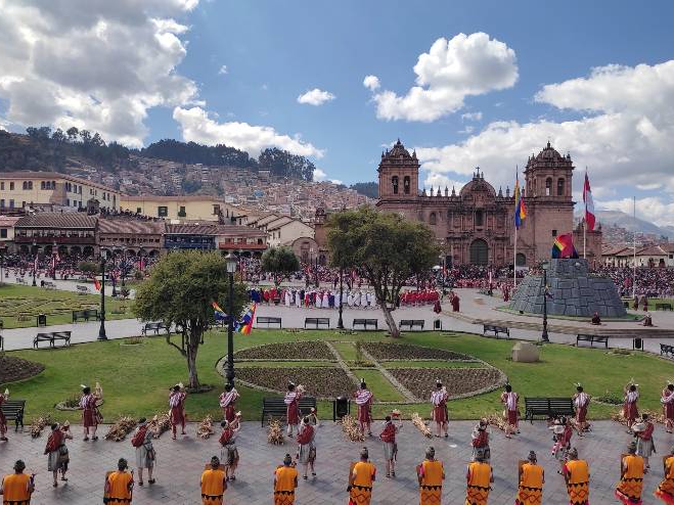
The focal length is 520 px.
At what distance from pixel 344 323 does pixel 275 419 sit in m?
18.1

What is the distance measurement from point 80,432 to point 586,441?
40.6 feet

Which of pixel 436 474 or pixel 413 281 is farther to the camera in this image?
pixel 413 281

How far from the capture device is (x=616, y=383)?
723 inches

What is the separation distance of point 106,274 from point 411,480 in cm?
5430

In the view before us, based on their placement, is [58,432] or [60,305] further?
[60,305]

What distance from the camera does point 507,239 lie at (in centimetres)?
7846

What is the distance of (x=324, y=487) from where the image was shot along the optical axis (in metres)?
10.1

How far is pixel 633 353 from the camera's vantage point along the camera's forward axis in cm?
2419

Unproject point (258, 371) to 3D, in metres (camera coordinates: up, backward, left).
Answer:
(-4.28, -18.71, 2.83)

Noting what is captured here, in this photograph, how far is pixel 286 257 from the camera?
54874mm

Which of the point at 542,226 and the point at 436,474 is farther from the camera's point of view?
the point at 542,226

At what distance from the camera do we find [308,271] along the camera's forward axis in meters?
65.7

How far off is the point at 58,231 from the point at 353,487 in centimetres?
7833

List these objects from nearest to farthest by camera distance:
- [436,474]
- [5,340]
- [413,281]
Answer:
[436,474] → [5,340] → [413,281]

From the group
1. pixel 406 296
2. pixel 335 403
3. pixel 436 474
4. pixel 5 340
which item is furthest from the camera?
pixel 406 296

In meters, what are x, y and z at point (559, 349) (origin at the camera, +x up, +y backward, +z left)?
(-4.55, -24.70, -10.49)

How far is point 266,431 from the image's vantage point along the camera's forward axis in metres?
13.1

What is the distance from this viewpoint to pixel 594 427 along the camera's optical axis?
13909mm

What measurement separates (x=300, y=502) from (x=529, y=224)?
77352 mm

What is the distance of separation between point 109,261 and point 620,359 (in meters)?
61.6

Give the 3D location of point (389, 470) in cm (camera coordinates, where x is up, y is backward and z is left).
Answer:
(-446, -1067, -106)

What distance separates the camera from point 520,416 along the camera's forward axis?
575 inches
